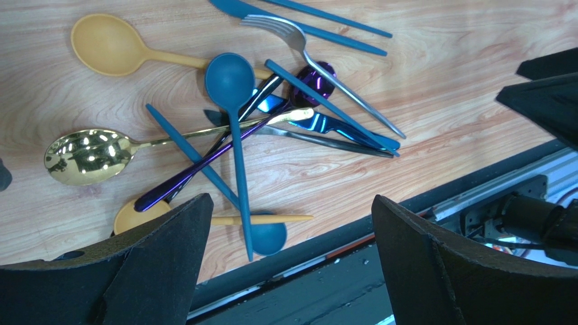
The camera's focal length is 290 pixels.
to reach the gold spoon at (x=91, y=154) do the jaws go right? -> No.
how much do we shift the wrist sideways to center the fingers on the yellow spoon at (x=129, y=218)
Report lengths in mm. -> Left: 128 millimeters.
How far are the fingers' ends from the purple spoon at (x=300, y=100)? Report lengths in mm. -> About 148 millimeters.
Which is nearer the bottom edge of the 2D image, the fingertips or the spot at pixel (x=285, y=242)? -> The spot at pixel (x=285, y=242).
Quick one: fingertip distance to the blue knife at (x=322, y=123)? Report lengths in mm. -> About 158 millimeters.
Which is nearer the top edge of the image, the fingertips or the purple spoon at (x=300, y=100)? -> The purple spoon at (x=300, y=100).
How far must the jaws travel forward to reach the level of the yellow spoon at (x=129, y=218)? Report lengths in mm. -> About 32 millimeters.
